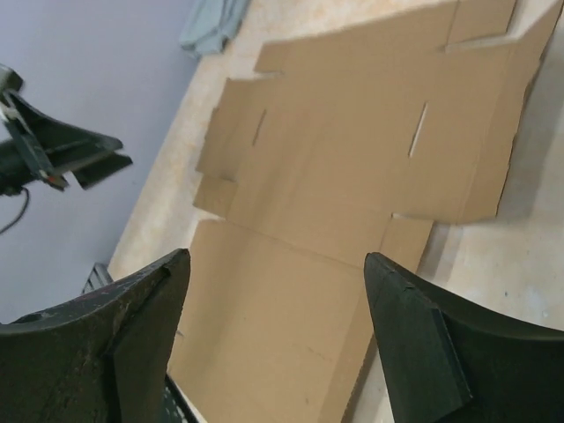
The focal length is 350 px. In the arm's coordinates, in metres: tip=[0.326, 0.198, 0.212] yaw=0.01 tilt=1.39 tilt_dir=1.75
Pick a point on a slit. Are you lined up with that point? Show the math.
Slit: pixel (424, 114)
Spot straight below the gripper: (432, 318)
Error right in the picture ≈ 0.032 m (measured in the arm's xy plane; from this camera angle, the point appears left of the landing spot)
Error up in the picture ≈ 0.195 m
Picture right, in the arm's axes = (cos(yaw), sin(yaw)) = (cos(0.01), sin(0.01)) = (1.000, 0.010)
Picture up, in the arm's axes = (-sin(yaw), cos(yaw)) = (-0.010, 1.000)
Move = error right × picture right + error up × picture up = 0.032 × (1.000, 0.010) + 0.195 × (-0.010, 1.000) = (0.030, 0.195) m
New position = tip + move = (0.326, 0.198) + (0.030, 0.195) = (0.356, 0.393) m
Length of the move = √(0.030² + 0.195²) = 0.197 m
Lined up (within 0.02 m)? 0.197 ≥ 0.02, so no
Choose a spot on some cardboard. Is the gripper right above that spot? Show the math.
Cardboard: pixel (374, 132)
Spot straight below the gripper: (432, 318)
Error right in the picture ≈ -0.023 m
Error up in the picture ≈ 0.200 m
Picture right, in the arm's axes = (cos(yaw), sin(yaw)) = (cos(0.01), sin(0.01)) = (1.000, 0.010)
Picture up, in the arm's axes = (-sin(yaw), cos(yaw)) = (-0.010, 1.000)
Move = error right × picture right + error up × picture up = -0.023 × (1.000, 0.010) + 0.200 × (-0.010, 1.000) = (-0.025, 0.200) m
New position = tip + move = (0.326, 0.198) + (-0.025, 0.200) = (0.301, 0.398) m
Length of the move = √((-0.025)² + 0.200²) = 0.202 m
Lined up (within 0.02 m)? 0.202 ≥ 0.02, so no
